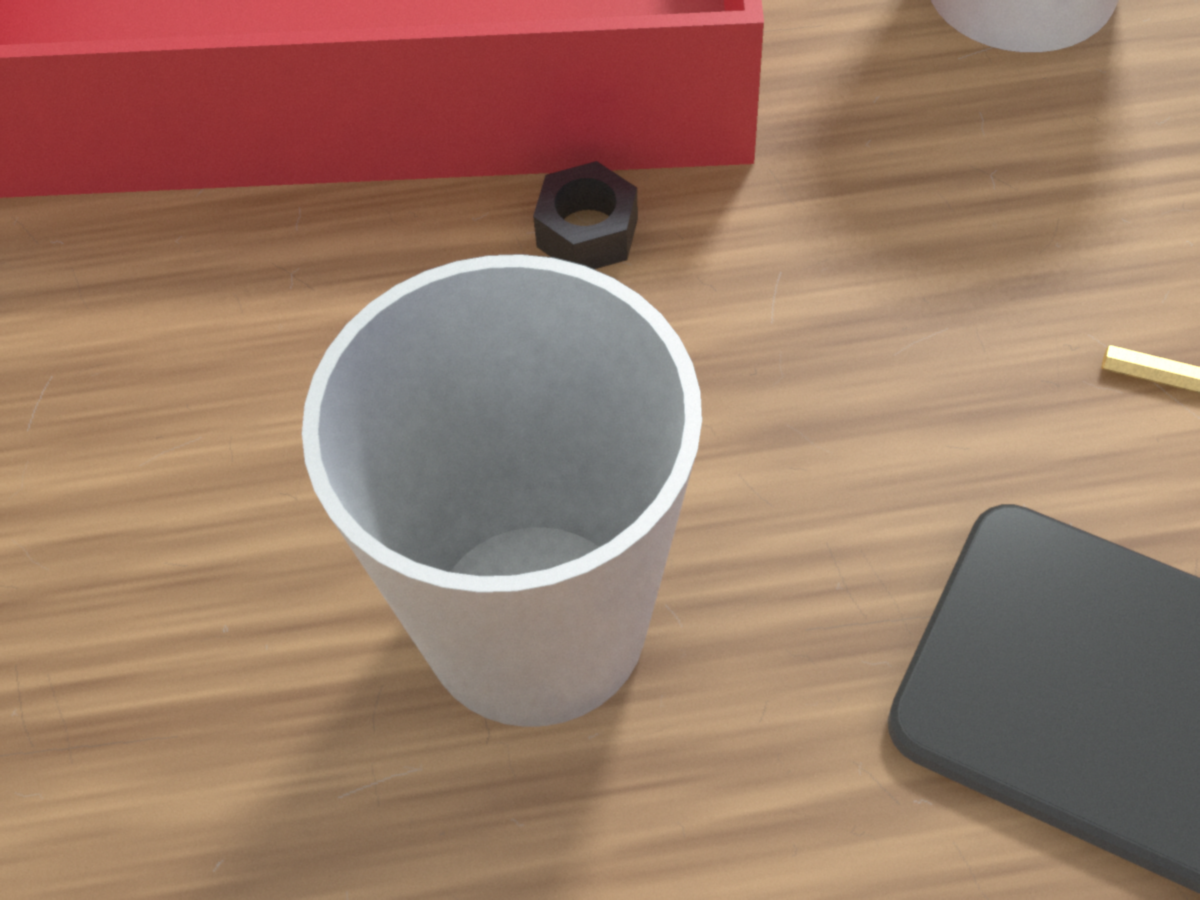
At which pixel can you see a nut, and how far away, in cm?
[582, 196], 44.6 cm

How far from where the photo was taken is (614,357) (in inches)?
13.18

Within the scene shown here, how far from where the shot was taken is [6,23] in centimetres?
49.5

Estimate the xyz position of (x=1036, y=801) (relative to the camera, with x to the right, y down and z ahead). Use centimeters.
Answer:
(9.5, 7.6, 35.0)

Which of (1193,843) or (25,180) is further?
(25,180)

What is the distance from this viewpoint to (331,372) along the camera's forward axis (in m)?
0.313

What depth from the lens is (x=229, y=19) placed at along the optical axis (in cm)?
49.2

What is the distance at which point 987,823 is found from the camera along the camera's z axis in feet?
1.168

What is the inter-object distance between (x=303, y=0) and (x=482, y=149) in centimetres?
9.1

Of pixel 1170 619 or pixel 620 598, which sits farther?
pixel 1170 619

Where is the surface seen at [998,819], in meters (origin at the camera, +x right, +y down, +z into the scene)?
(0.088, 0.082, 0.356)

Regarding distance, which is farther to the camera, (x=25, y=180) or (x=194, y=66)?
(x=25, y=180)

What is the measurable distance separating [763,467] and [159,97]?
7.40 inches

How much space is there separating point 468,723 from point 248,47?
182mm

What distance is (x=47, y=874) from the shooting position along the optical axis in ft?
1.173

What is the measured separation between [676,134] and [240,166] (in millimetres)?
123

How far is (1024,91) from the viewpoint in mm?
469

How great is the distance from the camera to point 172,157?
449 millimetres
